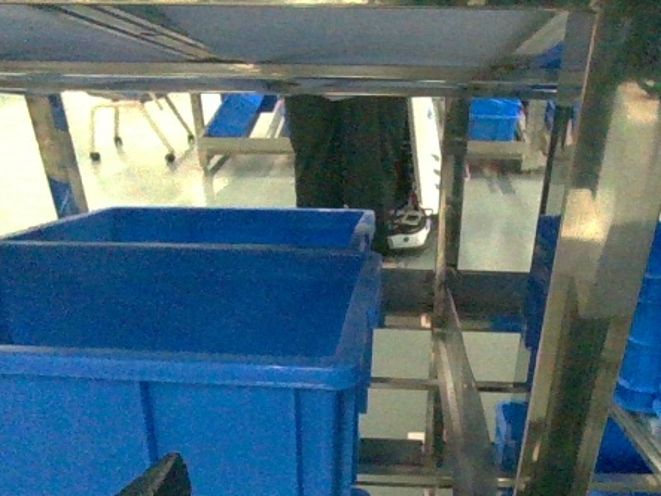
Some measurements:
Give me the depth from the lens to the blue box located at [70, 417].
40.0 cm
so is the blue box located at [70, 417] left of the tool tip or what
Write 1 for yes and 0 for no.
1
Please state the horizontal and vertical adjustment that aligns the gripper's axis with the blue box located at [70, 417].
left 21.8 cm and down 18.7 cm
